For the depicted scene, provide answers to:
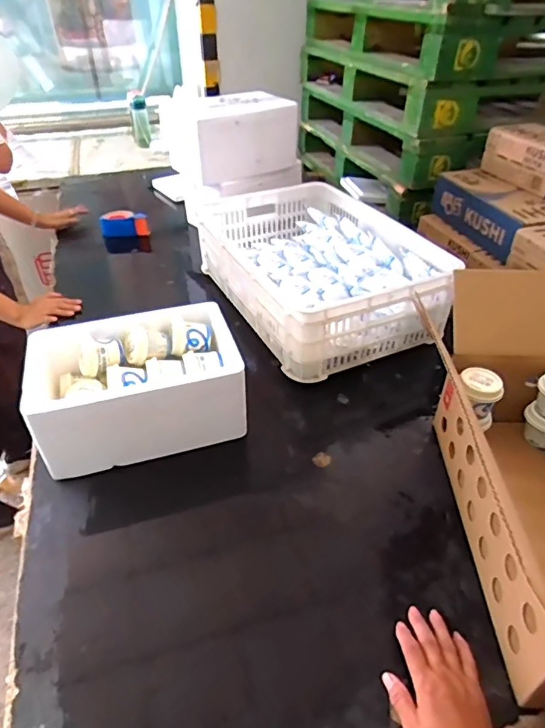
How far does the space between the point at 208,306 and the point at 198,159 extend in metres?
0.631

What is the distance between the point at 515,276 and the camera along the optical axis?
83.4cm

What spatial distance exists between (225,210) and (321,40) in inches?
40.61

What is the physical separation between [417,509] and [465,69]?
1.228 meters

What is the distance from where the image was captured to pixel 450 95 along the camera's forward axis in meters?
1.376

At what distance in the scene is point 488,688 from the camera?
0.557 meters

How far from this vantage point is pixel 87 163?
209.6 centimetres

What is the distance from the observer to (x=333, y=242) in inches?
46.84

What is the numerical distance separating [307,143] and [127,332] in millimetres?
1694

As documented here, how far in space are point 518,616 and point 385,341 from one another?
1.891ft

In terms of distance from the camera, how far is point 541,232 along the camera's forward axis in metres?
1.110

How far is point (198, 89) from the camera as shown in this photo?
218.9cm

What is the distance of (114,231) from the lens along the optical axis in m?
1.506

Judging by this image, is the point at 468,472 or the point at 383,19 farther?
the point at 383,19

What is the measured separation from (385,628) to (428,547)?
5.20 inches

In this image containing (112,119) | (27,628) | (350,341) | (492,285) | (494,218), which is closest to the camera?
(27,628)

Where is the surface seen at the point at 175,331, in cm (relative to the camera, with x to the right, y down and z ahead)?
(-17.7, -6.0, 87.6)

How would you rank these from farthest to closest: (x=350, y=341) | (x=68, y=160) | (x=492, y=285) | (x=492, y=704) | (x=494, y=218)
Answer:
1. (x=68, y=160)
2. (x=494, y=218)
3. (x=350, y=341)
4. (x=492, y=285)
5. (x=492, y=704)

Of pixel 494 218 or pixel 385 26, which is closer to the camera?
pixel 494 218

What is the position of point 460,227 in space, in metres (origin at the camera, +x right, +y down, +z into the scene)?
(0.536, -0.389, 1.371)

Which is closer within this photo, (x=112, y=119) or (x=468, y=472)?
(x=468, y=472)

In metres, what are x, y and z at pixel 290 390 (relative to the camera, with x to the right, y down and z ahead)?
(0.037, 0.055, 0.990)

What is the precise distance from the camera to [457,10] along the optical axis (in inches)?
49.36
